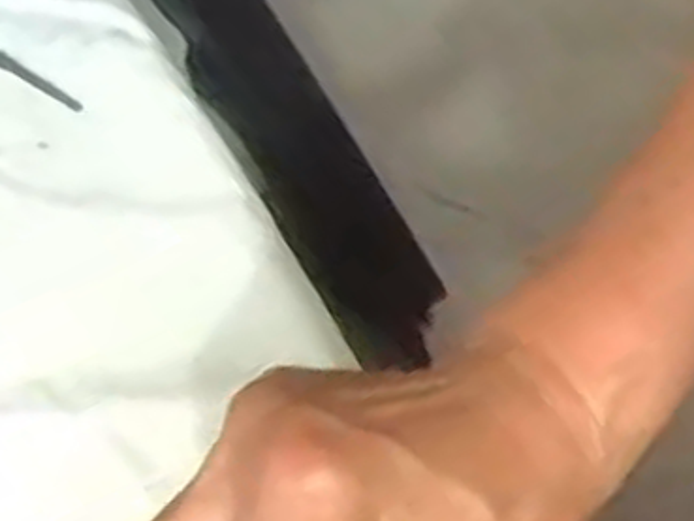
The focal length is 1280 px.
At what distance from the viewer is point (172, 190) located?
558 millimetres

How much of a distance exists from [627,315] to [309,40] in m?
1.11

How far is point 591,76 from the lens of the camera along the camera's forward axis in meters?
1.33

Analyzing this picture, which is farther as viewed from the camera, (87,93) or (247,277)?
(87,93)

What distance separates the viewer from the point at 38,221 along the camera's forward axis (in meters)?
0.55

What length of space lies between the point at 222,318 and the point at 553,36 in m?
0.96

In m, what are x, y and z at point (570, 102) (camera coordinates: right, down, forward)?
(0.231, -0.163, 1.306)

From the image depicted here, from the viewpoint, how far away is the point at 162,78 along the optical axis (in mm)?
601

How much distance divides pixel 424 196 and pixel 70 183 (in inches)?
26.97

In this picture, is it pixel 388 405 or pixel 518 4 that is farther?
pixel 518 4

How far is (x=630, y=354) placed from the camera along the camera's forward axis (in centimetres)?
31.2

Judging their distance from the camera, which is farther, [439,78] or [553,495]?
[439,78]

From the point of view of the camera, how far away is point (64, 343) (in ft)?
1.67

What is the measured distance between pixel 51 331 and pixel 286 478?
0.856 feet

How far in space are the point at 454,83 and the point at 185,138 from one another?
0.82 meters

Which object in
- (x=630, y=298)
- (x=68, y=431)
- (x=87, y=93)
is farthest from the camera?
(x=87, y=93)

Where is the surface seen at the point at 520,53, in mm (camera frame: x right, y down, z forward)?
(188, -225, 1375)

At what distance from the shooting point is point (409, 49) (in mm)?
1402

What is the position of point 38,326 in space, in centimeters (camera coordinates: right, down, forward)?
(-12.2, 2.6, 51.3)

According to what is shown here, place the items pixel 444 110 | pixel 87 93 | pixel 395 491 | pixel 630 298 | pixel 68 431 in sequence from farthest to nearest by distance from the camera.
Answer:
pixel 444 110
pixel 87 93
pixel 68 431
pixel 630 298
pixel 395 491

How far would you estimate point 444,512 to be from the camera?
0.927ft

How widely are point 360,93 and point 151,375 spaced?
89.0cm

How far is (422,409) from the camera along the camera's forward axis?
0.987 ft
